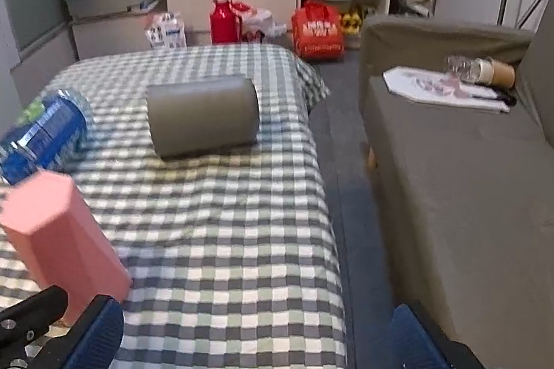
**Looking at the picture, what's the actual width of the grey cylinder in mm? Number only.**
67

**How far away does the pink hexagonal cup sit from the point where this was shot in mm? Number only.**
181

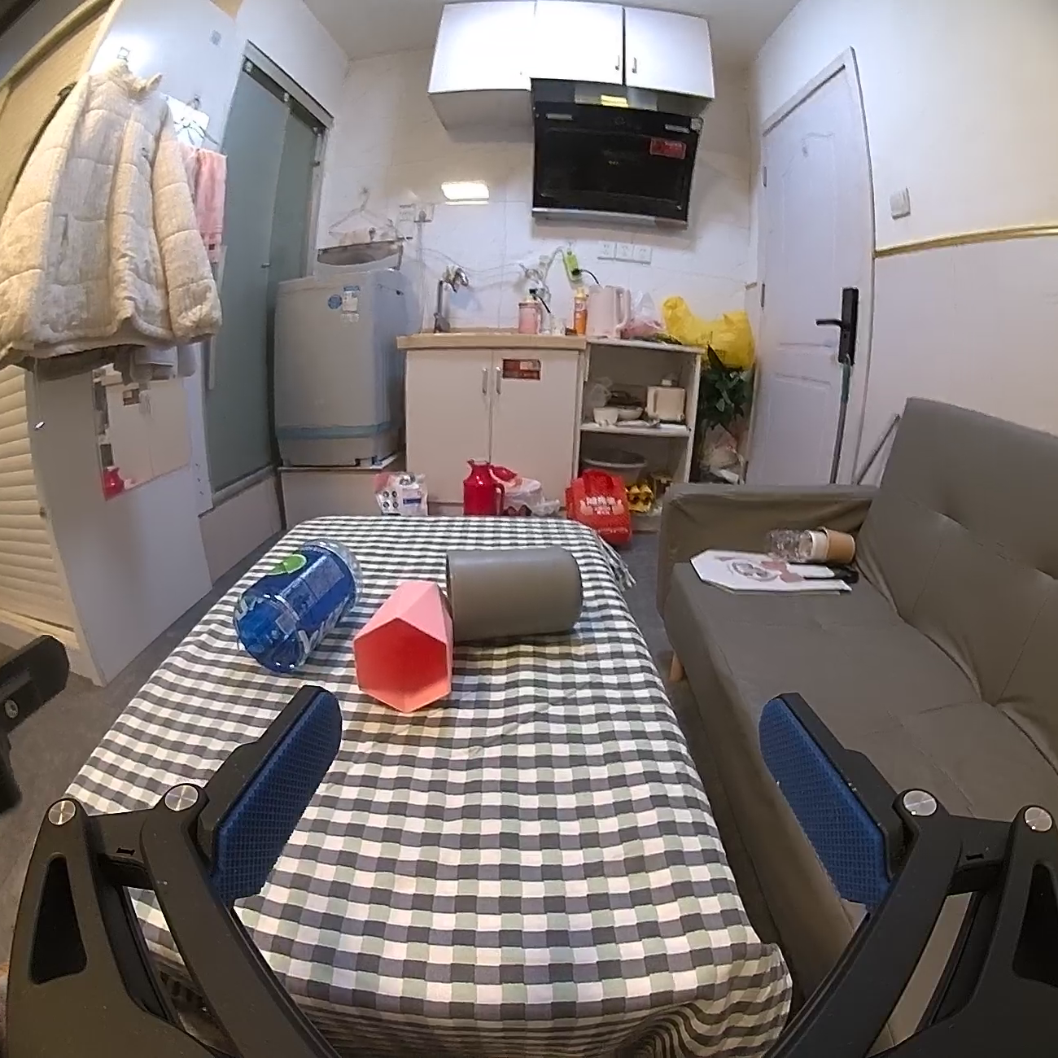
**How far away does the grey cylinder sit from the point where this was shot in mm? Number only.**
373

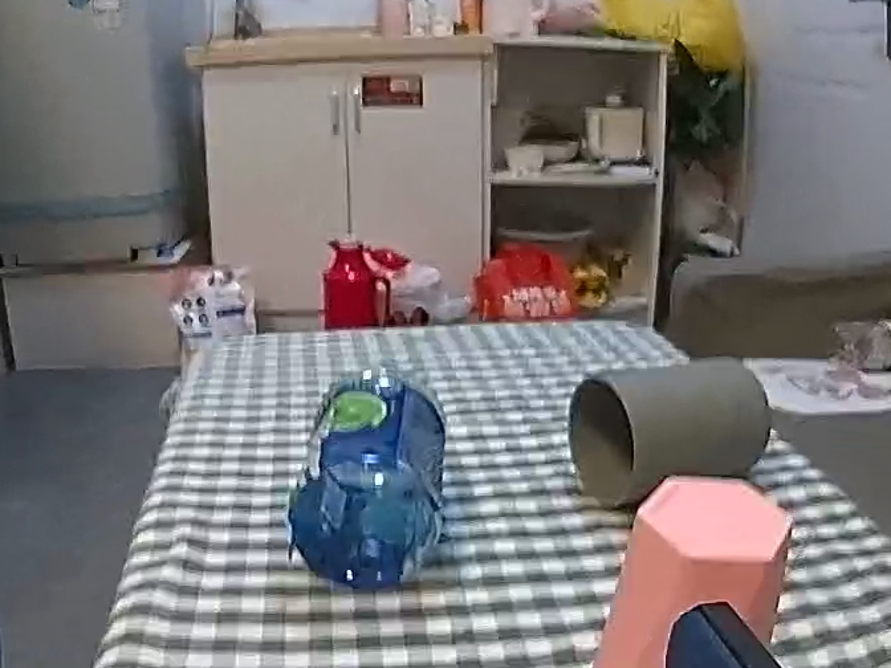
**How far away does the pink hexagonal cup @ (710, 541) sit from the point where this was shot in mm? Number only.**
222

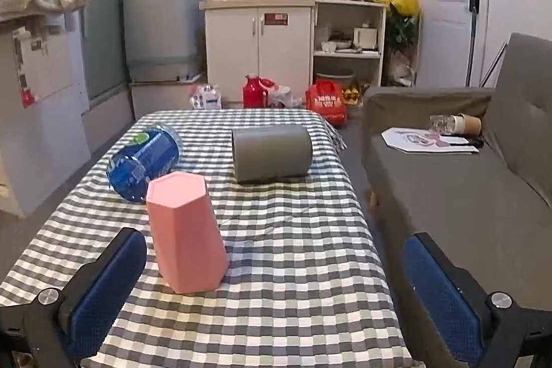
**How far away does the bottle @ (152, 152) sit from the point where this was shot in mm? Number only.**
373

